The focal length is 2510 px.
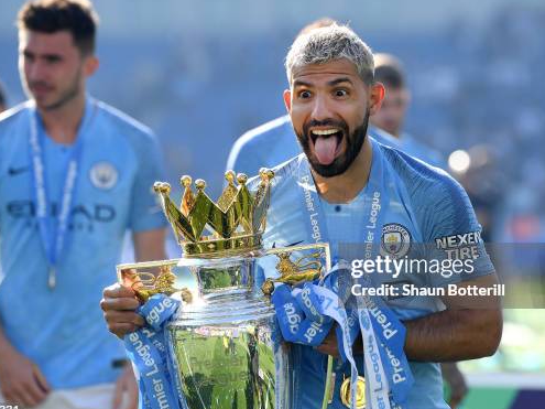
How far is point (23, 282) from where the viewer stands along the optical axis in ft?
30.5

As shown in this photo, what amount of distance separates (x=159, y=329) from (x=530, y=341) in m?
17.8

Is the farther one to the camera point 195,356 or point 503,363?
point 503,363

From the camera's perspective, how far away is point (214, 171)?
173 feet

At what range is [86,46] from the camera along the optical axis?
977 centimetres

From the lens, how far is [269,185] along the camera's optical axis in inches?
226

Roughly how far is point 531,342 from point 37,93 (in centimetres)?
1413

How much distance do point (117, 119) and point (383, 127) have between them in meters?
2.58

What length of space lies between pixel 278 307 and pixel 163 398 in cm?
36

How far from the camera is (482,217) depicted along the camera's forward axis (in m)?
18.8

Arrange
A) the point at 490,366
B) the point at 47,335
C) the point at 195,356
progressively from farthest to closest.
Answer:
the point at 490,366
the point at 47,335
the point at 195,356

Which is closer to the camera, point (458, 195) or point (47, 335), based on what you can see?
point (458, 195)

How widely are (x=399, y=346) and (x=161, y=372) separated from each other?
0.54m

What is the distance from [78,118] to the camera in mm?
9649

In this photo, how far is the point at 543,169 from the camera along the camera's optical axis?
5043 centimetres

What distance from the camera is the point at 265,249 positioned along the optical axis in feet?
18.9

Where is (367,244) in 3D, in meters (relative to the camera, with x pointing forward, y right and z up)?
(5.85, 0.22, -0.09)

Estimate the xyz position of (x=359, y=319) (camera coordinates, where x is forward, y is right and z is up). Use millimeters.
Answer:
(5551, 192, -253)

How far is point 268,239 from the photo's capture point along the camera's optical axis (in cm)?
618

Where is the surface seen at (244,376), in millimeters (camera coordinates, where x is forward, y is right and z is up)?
(5450, -60, -373)

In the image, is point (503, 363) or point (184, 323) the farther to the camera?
point (503, 363)

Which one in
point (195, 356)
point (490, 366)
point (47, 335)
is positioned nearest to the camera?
point (195, 356)

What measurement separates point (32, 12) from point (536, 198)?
3981 cm
